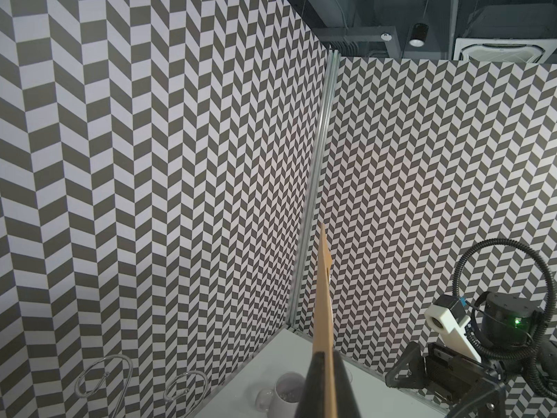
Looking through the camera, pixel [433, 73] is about 61 centimetres away.
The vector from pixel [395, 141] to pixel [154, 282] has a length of 70 centimetres.
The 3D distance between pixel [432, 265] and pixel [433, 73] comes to 51 centimetres.
